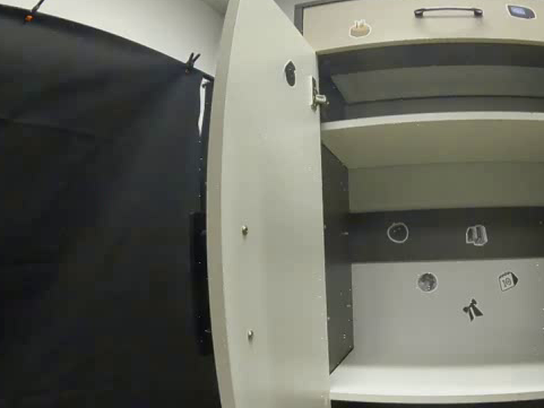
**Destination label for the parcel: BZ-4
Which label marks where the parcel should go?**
The parcel should go to the place labelled BZ-4.

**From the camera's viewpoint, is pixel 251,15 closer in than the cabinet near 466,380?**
yes

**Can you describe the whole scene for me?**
I'm facing a pale cabinet whose door stands open, showing shelves inside and a drawer above them. Small stickers decorate the drawer front, the door and the back of the cabinet. To the left, a black sheet hangs in front of a light wall.

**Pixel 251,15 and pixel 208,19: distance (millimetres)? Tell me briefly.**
approx 2067 mm

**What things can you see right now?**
I can see a cabinet with an open door, empty-looking shelves, a drawer with a dark handle, several stickers, and a black sheet held up by clips.

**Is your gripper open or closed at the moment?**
I can't tell, because no part of my gripper is visible in this view.

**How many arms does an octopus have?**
An octopus has eight arms.

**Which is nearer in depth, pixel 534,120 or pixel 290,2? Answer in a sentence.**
Pixel 534,120 is closer to the camera.

